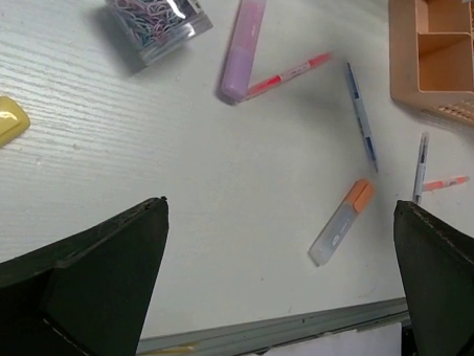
Which side of the yellow highlighter @ (0,121) is the pink pen @ (267,85) on, left or right? Answer in JSON.
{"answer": "right"}
If the yellow highlighter @ (0,121) were picked up and set down right beside the pink pen @ (267,85), would it have moved mostly away from the camera or toward the camera? Answer in JSON.
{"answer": "away from the camera"}
Sweeping your gaze down the frame from its upper edge, which would you notice first, the purple highlighter @ (253,2) or the yellow highlighter @ (0,121)? Answer in JSON.
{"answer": "the purple highlighter"}
If this photo were converted to a disparity image with closer points shown lighter, which would be lighter, the slim blue-and-white pen @ (356,95) or the yellow highlighter @ (0,121)? Answer in JSON.
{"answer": "the yellow highlighter"}
From the camera's view, which way should the gripper move to reach the slim blue-and-white pen @ (356,95): right or left? Answer in JSON.
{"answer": "right"}
Suppose the slim blue-and-white pen @ (356,95) gets carried past the yellow highlighter @ (0,121) to its far side. Would it go left or right across the image? Answer in JSON.
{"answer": "left"}
